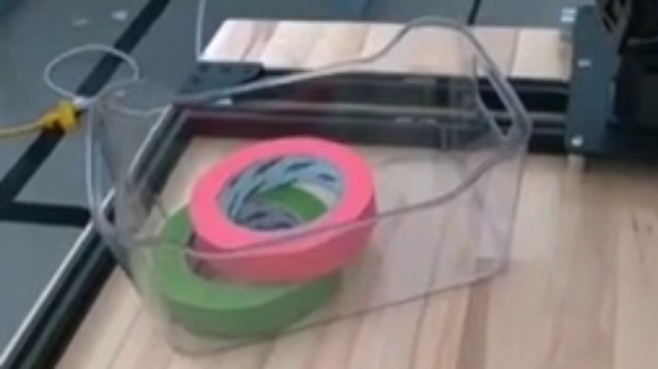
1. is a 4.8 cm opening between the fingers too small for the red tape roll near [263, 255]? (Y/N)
Y.
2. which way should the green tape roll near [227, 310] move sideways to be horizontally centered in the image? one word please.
Right.
